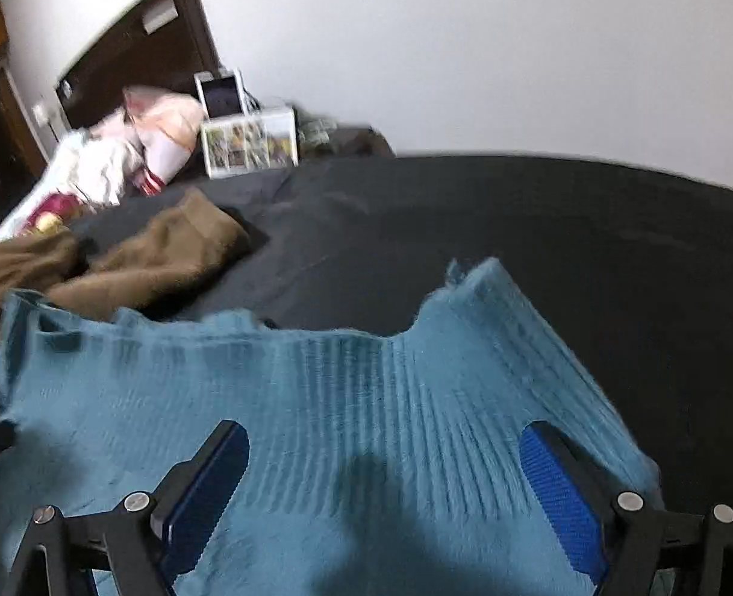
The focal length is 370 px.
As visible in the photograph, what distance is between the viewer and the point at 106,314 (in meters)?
0.25

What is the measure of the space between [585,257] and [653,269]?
53 millimetres

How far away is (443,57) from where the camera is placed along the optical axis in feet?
2.26

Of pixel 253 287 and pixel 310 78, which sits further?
pixel 310 78

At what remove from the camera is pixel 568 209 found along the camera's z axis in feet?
0.83

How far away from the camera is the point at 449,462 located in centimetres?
13.6

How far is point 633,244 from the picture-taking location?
8.57 inches

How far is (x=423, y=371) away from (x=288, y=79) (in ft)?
3.34

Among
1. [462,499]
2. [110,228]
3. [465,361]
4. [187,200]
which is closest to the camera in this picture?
[462,499]

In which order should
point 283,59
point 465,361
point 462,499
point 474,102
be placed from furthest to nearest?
point 283,59
point 474,102
point 465,361
point 462,499

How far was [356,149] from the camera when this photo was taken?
0.86 metres

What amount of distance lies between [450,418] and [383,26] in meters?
0.87

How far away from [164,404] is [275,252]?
0.14m

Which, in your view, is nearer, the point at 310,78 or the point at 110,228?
the point at 110,228

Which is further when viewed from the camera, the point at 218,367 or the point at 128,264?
the point at 128,264

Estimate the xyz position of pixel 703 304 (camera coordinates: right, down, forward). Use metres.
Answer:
(0.224, 0.000, 0.172)

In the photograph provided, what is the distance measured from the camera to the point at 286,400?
172 millimetres

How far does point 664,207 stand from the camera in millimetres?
238

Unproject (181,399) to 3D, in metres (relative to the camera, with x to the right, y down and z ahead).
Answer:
(-0.103, 0.054, 0.182)

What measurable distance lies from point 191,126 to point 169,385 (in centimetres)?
98.7

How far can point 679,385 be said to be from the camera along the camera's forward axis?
0.14m

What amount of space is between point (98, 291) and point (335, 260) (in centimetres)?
20.2

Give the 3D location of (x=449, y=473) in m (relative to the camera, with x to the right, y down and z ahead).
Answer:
(0.032, 0.069, 0.132)
